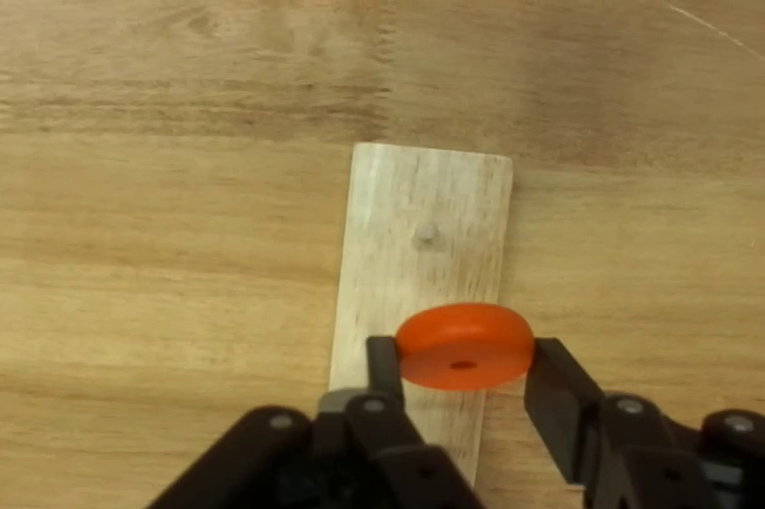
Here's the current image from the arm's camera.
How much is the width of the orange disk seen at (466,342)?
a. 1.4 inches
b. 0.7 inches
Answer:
a.
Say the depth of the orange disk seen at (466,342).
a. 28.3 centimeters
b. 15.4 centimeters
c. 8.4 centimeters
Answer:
b.
